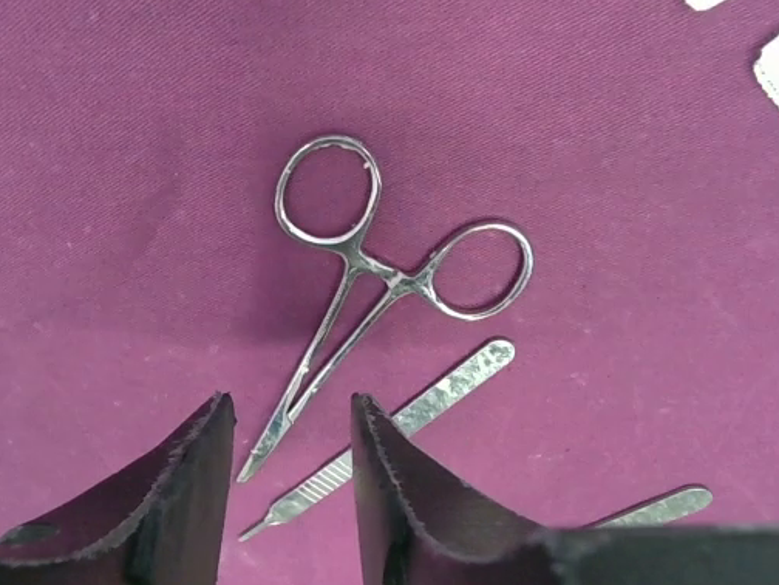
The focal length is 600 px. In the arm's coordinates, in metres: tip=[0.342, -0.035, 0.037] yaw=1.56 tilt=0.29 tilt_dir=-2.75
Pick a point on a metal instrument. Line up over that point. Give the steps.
Metal instrument: at (493, 358)
Going straight down, the gripper lands at: (304, 351)
Error right in the image ≈ 0.051 m
Error up in the image ≈ 0.002 m
Image right, in the arm's axes = (cos(yaw), sin(yaw)) = (cos(1.56), sin(1.56)) = (0.011, 1.000)
Image up, in the arm's axes = (-sin(yaw), cos(yaw)) = (-1.000, 0.011)
Move = error right * image right + error up * image up = 0.051 * (0.011, 1.000) + 0.002 * (-1.000, 0.011) = (-0.001, 0.051) m
Target = tip + move = (0.342, -0.035) + (-0.001, 0.051) = (0.341, 0.016) m
Distance to move = sqrt((-0.001)^2 + 0.051^2) = 0.051 m
Lined up to begin with (within 0.02 m)? 0.051 >= 0.02, so no
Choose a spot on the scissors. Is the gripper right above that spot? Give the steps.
Scissors: at (345, 243)
Going straight down, the gripper lands at: (304, 351)
Error right in the image ≈ 0.011 m
Error up in the image ≈ 0.034 m
Image right, in the arm's axes = (cos(yaw), sin(yaw)) = (cos(1.56), sin(1.56)) = (0.011, 1.000)
Image up, in the arm's axes = (-sin(yaw), cos(yaw)) = (-1.000, 0.011)
Move = error right * image right + error up * image up = 0.011 * (0.011, 1.000) + 0.034 * (-1.000, 0.011) = (-0.034, 0.011) m
Target = tip + move = (0.342, -0.035) + (-0.034, 0.011) = (0.308, -0.024) m
Distance to move = sqrt((-0.034)^2 + 0.011^2) = 0.036 m
Lined up (within 0.02 m)? 0.036 >= 0.02, so no
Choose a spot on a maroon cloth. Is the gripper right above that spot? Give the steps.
Maroon cloth: at (67, 112)
Going straight down, the gripper lands at: (304, 351)
Error right in the image ≈ -0.053 m
Error up in the image ≈ 0.063 m
Image right, in the arm's axes = (cos(yaw), sin(yaw)) = (cos(1.56), sin(1.56)) = (0.011, 1.000)
Image up, in the arm's axes = (-sin(yaw), cos(yaw)) = (-1.000, 0.011)
Move = error right * image right + error up * image up = -0.053 * (0.011, 1.000) + 0.063 * (-1.000, 0.011) = (-0.064, -0.052) m
Target = tip + move = (0.342, -0.035) + (-0.064, -0.052) = (0.278, -0.087) m
Distance to move = sqrt((-0.064)^2 + (-0.052)^2) = 0.082 m
Lined up (within 0.02 m)? 0.082 >= 0.02, so no
